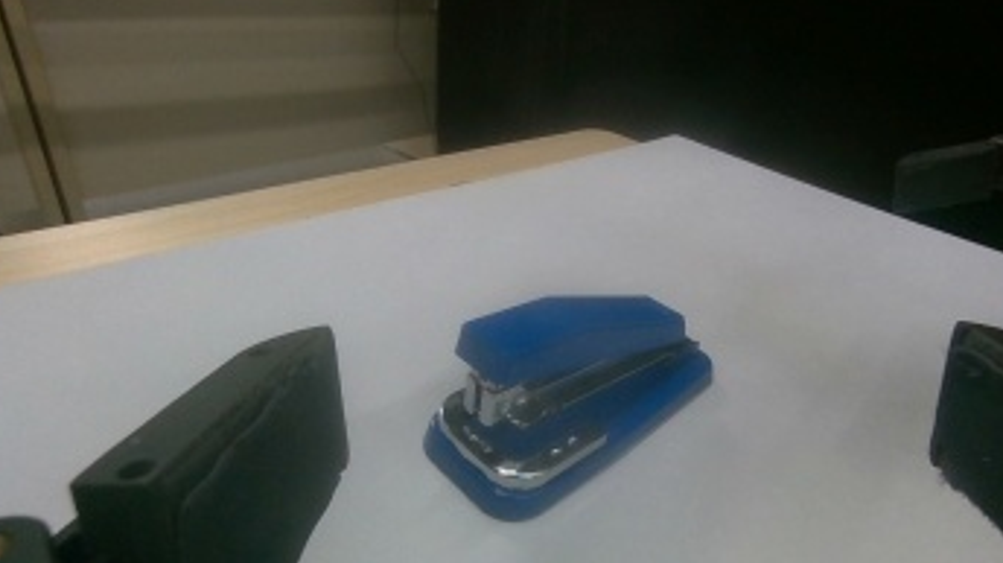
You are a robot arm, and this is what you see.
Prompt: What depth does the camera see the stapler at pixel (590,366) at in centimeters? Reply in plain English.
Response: It's roughly 24.4 centimeters from the lens.

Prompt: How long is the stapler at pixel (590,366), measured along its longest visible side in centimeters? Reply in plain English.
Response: Roughly 11.2 centimeters.

